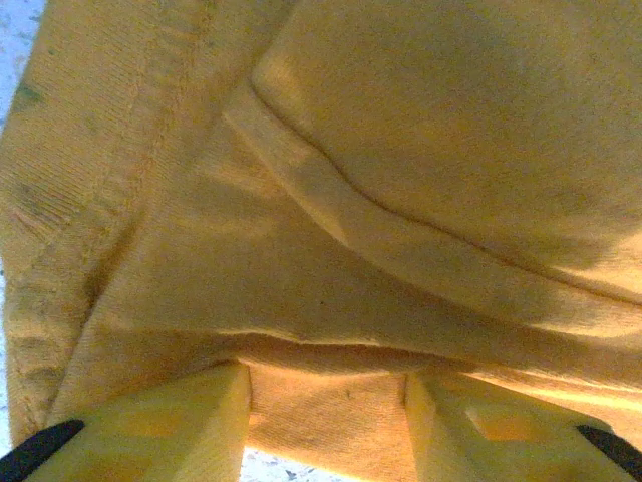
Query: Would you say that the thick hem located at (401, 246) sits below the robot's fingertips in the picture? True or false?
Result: False
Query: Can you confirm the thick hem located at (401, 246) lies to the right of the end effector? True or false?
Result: True
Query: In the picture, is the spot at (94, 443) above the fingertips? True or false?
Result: False
